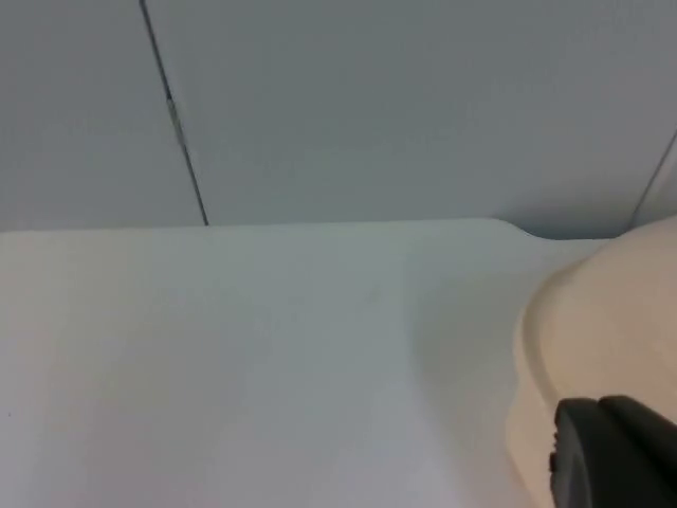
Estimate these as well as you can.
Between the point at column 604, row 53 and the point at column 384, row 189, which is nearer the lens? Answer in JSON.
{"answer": "point at column 604, row 53"}
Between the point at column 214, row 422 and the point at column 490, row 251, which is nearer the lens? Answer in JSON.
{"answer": "point at column 214, row 422"}
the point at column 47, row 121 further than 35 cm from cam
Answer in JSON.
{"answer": true}
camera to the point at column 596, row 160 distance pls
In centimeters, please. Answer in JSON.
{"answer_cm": 54.4}
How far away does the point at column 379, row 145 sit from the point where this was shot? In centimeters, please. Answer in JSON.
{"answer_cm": 52.0}
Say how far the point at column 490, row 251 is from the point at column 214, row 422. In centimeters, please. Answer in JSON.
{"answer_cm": 27.9}
